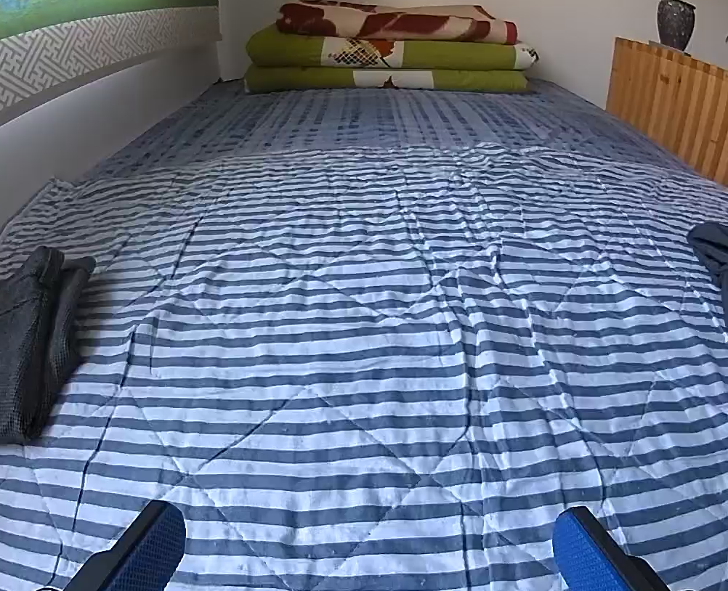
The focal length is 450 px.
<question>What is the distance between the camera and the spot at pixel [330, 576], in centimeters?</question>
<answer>Somewhere near 22.0 centimeters.</answer>
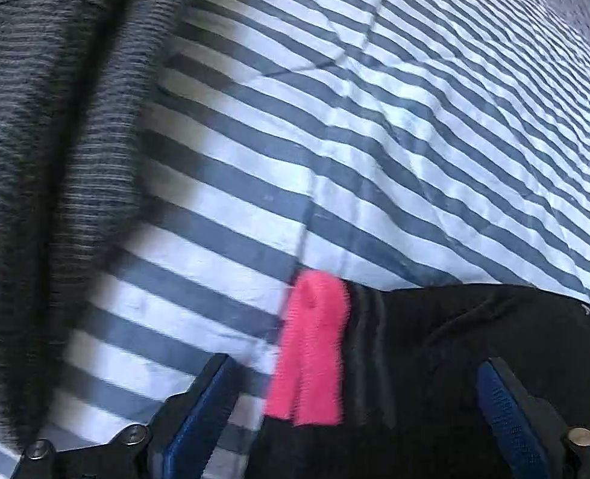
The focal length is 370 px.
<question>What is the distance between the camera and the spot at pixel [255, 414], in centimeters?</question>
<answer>Somewhere near 12.9 centimeters.</answer>
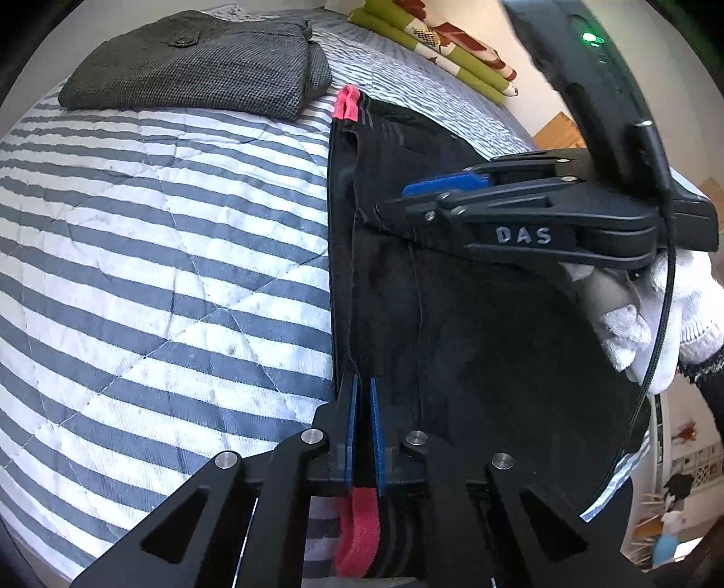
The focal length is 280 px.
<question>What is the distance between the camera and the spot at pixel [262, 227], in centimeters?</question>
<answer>Somewhere near 14.2 centimeters.</answer>
